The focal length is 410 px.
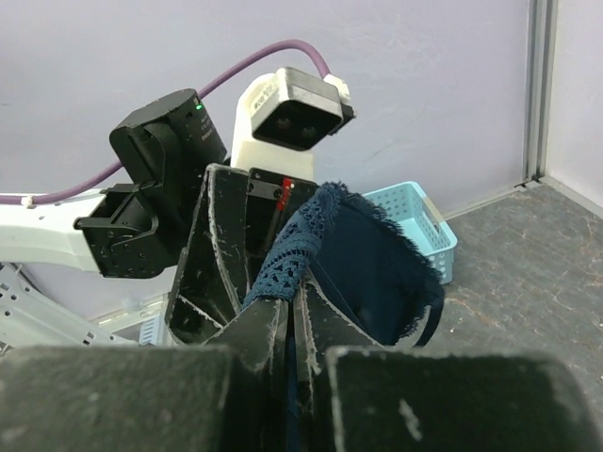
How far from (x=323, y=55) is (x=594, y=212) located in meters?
0.529

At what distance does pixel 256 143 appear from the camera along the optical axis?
9.59 inches

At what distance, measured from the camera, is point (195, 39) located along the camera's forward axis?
1.976 feet

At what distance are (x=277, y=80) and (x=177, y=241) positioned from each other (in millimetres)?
152

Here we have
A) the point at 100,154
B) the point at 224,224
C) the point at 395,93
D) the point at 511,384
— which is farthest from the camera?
the point at 395,93

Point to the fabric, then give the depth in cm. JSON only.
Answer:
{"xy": [285, 266], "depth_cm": 12.2}

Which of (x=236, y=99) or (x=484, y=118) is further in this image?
(x=484, y=118)

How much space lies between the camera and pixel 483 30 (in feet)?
2.236

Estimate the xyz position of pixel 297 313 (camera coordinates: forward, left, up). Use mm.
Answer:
(98, 1, -21)

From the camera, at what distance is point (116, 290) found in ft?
2.678

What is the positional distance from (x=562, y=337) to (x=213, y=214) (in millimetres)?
533

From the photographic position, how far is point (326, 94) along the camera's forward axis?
228 millimetres

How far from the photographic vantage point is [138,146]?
27.1 cm

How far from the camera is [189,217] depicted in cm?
30.2

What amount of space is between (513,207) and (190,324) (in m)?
0.707

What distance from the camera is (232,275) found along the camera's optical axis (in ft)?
0.656

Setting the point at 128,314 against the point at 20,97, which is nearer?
the point at 20,97

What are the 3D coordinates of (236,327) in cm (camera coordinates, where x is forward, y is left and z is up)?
(8.8, 1.4, -2.2)
